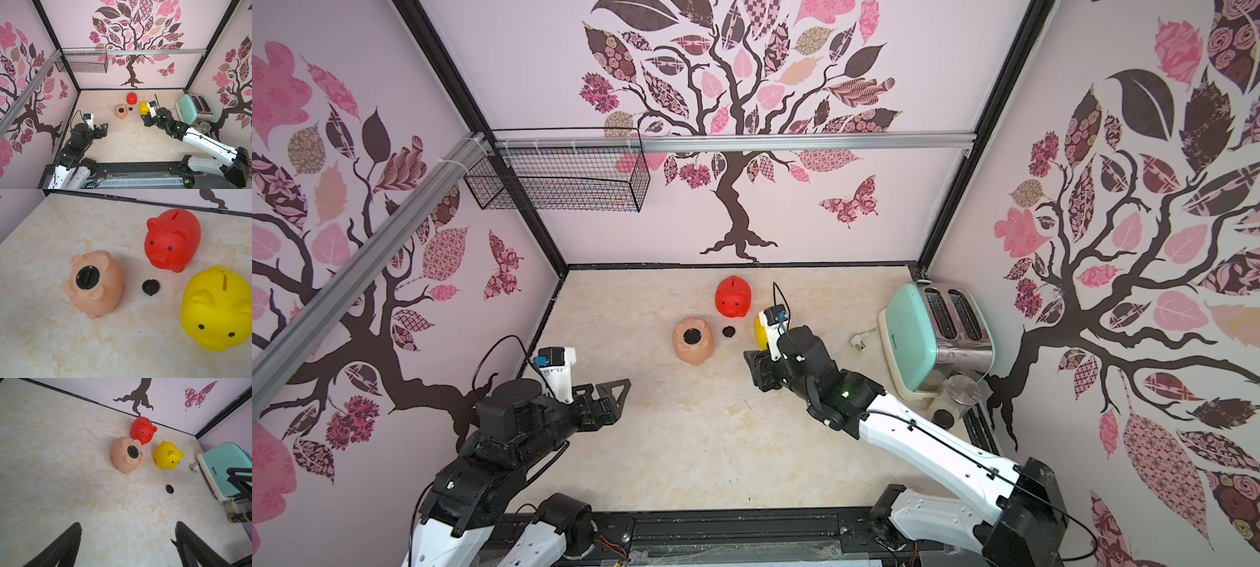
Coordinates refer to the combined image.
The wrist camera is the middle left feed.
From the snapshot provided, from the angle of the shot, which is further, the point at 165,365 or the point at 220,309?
the point at 165,365

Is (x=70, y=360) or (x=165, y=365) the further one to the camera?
(x=70, y=360)

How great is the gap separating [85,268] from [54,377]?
0.647 feet

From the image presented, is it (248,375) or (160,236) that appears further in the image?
(160,236)

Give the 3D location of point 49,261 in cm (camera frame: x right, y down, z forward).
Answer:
(-21.4, -5.7, 51.1)

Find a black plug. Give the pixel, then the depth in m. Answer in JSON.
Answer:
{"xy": [88, 277], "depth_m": 0.329}

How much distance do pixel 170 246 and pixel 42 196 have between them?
25.33 inches

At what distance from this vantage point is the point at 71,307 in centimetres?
41.0

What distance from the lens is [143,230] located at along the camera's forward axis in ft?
1.682

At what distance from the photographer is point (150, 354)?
32.7cm

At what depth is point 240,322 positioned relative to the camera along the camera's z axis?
247mm

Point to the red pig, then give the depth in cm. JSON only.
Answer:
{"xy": [173, 241], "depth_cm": 34.7}

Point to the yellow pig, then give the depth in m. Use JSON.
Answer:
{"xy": [218, 310], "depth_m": 0.250}

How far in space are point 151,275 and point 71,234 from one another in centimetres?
28.6

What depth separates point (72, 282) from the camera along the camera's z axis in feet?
1.077

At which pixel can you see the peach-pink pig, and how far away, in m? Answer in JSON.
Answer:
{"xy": [99, 296], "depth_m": 0.303}

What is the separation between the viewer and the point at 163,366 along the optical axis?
1.027ft

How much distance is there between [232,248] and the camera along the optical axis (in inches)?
16.86

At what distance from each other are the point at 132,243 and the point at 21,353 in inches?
13.86

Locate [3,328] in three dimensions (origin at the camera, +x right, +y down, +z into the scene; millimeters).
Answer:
(-286, 97, 411)

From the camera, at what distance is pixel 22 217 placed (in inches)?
27.62
